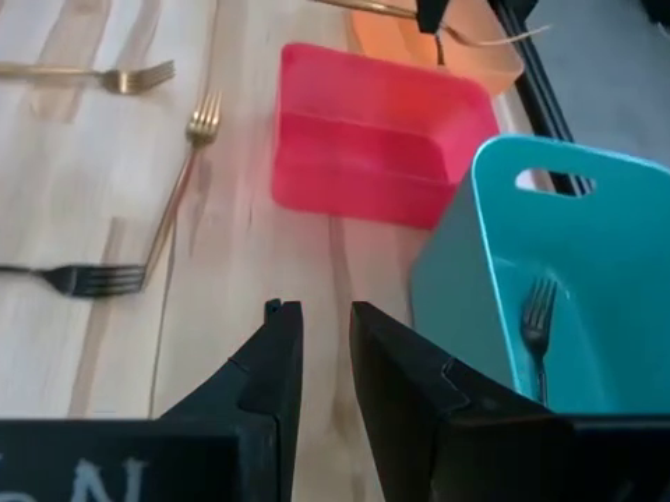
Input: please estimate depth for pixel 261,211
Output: That's 13.9 in.
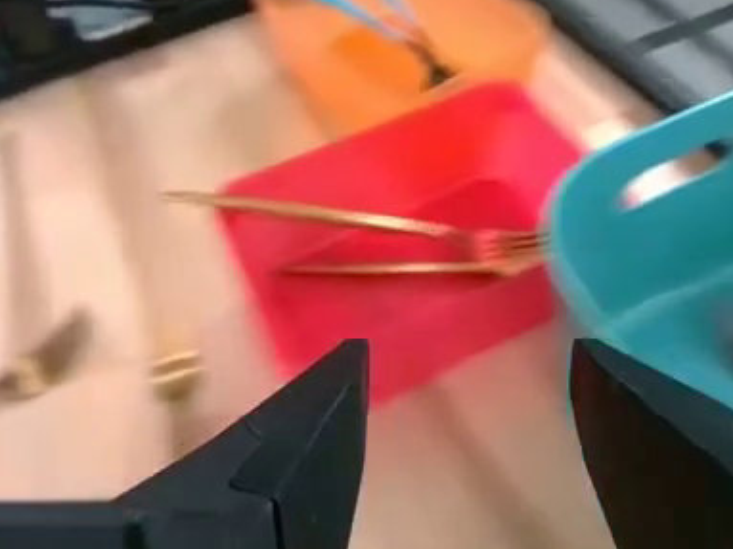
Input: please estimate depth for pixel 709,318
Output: That's 12.3 in.
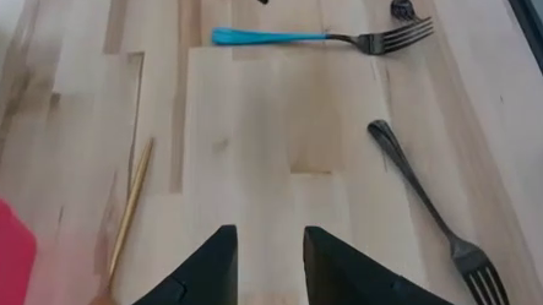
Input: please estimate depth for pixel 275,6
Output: That's 16.4 in.
